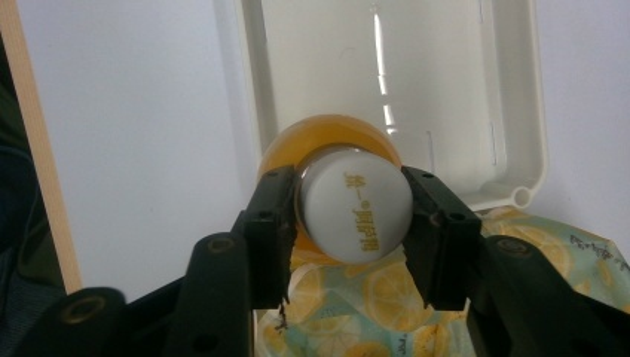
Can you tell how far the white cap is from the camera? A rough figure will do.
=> 88 millimetres
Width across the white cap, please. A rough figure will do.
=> 30 millimetres
